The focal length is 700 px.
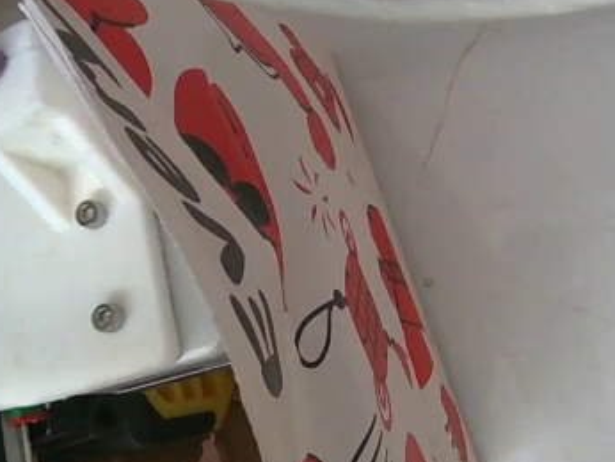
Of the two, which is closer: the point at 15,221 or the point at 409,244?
the point at 15,221

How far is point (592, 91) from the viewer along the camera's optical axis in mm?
302

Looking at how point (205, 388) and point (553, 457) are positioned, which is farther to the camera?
point (553, 457)

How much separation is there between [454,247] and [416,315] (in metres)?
0.054

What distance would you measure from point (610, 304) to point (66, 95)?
25.0cm

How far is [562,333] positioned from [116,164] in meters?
0.236

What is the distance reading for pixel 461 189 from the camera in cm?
31.7

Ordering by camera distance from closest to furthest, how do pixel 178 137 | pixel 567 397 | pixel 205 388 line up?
pixel 178 137 < pixel 205 388 < pixel 567 397

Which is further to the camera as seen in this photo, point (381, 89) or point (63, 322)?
point (381, 89)

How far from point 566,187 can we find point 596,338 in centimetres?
6.6

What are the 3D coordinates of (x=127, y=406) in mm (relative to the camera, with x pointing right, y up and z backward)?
(-46, -45, -176)

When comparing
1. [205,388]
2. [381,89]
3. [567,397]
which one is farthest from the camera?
[381,89]

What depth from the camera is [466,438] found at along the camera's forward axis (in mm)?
297

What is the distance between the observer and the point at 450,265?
1.044 feet

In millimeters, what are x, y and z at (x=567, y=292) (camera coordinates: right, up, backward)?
(112, -27, -303)

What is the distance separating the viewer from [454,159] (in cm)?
31.9

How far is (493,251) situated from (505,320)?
3.1cm

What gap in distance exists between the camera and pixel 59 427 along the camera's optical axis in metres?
0.168

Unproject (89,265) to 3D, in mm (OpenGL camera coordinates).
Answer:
(-41, -7, -130)

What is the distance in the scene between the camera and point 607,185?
299 mm

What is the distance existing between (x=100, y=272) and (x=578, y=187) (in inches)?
9.20

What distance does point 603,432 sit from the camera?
0.297 metres

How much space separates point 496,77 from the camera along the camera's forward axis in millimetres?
314
